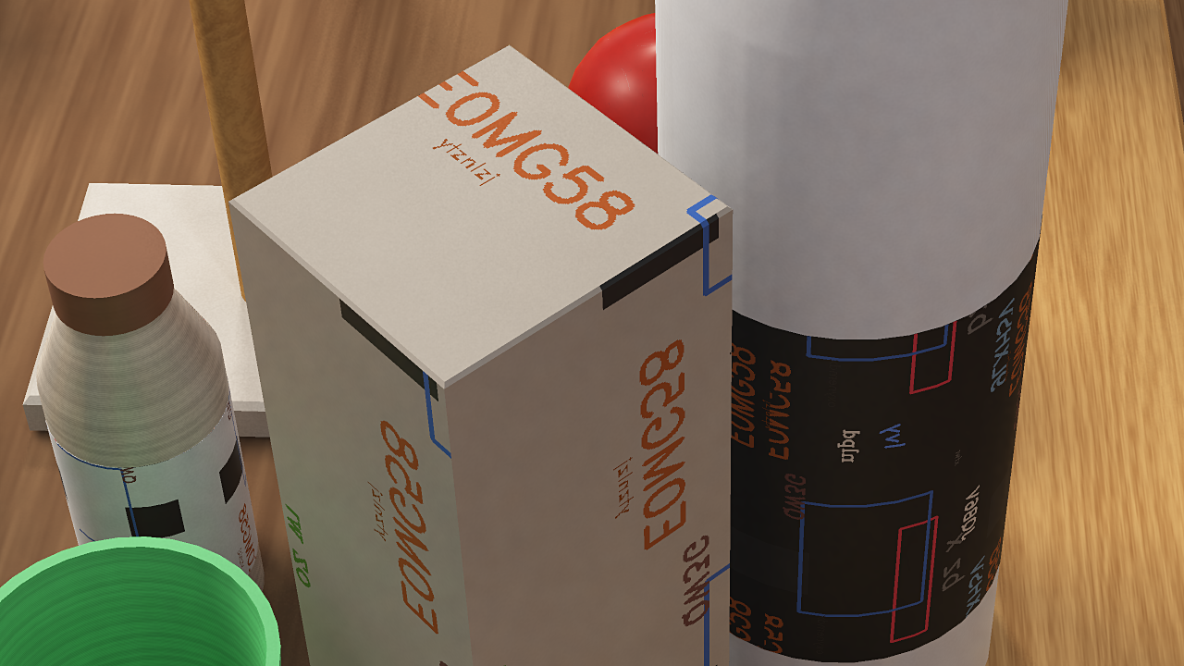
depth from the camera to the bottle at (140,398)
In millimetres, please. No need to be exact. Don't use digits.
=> Six hundred fifty-two millimetres.
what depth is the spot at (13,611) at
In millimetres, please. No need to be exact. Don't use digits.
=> Five hundred ninety-five millimetres.
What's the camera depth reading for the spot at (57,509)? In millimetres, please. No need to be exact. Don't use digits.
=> Seven hundred fifty-five millimetres.
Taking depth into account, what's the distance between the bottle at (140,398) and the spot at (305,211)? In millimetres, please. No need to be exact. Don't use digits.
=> One hundred forty-seven millimetres.
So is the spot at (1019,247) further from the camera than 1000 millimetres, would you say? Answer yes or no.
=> No.
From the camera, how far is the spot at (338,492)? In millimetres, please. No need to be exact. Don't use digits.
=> Five hundred fifty-eight millimetres.
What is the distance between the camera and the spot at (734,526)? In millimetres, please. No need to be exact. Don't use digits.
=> Six hundred thirty-five millimetres.
